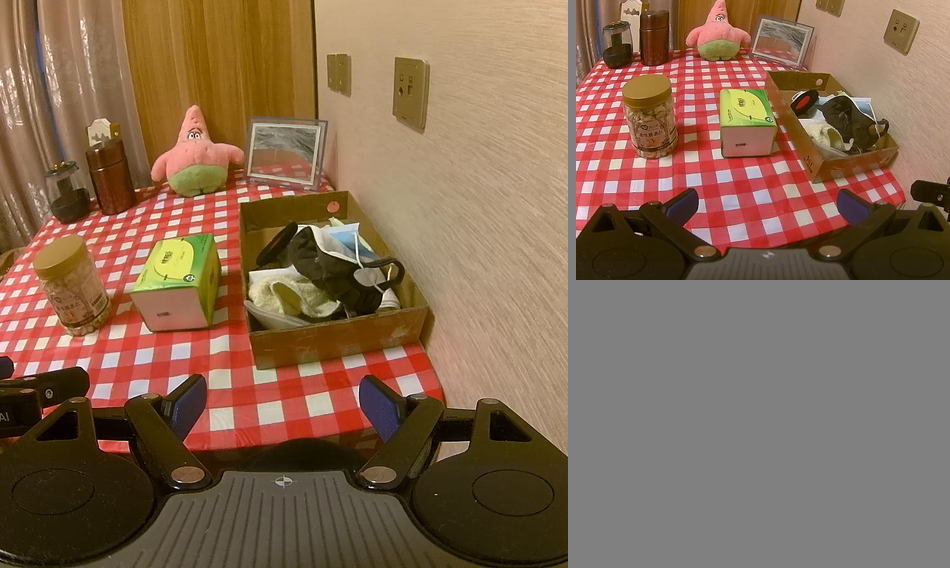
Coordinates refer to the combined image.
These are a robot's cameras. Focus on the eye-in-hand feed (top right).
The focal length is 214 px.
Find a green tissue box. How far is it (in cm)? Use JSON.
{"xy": [746, 122], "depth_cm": 35.2}
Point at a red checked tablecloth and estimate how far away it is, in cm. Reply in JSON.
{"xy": [744, 183], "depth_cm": 35.9}
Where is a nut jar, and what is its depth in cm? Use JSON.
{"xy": [649, 119], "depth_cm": 31.3}
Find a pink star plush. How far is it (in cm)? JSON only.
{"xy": [717, 37], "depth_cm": 65.0}
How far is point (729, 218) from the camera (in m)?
0.304
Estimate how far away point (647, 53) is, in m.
0.610
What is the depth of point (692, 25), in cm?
72.3
